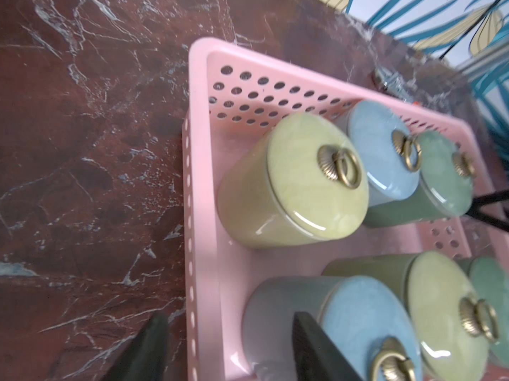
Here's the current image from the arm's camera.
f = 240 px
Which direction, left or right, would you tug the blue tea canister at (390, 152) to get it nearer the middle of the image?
left

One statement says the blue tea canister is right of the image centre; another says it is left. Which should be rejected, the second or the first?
the second

